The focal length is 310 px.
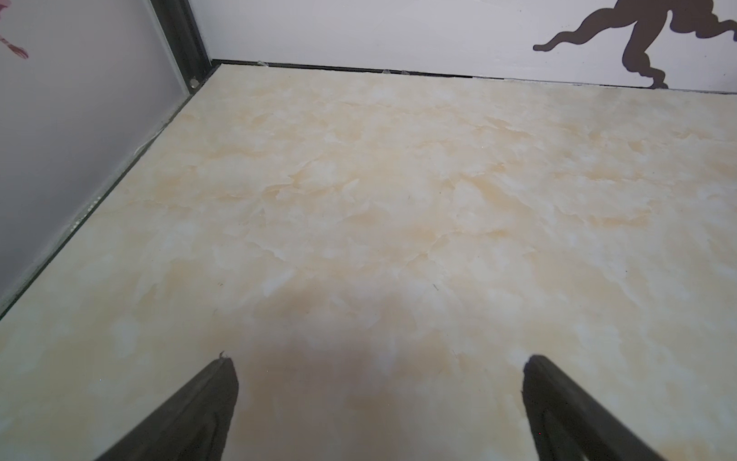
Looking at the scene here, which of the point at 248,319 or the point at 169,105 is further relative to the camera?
the point at 169,105

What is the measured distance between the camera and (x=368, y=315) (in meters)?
0.194

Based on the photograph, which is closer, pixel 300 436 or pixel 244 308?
pixel 300 436

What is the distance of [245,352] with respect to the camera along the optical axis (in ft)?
0.592

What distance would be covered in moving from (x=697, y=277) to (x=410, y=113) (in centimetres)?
26.9

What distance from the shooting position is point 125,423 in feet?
0.523

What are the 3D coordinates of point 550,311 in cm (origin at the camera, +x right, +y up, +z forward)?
(11.7, -4.8, 19.8)

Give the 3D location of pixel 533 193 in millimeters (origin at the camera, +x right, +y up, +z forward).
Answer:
(143, 31, 262)

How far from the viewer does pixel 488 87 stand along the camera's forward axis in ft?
1.225

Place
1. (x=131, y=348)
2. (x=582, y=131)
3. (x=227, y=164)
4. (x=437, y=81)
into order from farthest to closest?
1. (x=437, y=81)
2. (x=582, y=131)
3. (x=227, y=164)
4. (x=131, y=348)

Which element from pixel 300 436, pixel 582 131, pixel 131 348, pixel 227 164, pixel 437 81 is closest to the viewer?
pixel 300 436

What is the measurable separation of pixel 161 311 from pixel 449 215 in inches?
8.17

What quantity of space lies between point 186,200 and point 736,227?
447 millimetres

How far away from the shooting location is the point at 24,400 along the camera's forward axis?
0.540 feet

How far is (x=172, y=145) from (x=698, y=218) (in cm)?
46.8

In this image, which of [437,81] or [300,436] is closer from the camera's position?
[300,436]

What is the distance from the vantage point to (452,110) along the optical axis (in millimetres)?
340

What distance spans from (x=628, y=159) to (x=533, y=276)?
0.189 m

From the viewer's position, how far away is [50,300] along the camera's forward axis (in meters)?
0.196

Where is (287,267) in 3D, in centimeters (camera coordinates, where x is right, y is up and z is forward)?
(-5.6, -2.3, 21.4)

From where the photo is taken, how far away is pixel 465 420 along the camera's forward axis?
6.41 inches

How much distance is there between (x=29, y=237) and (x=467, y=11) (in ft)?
1.610

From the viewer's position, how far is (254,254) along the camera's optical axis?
0.219 m
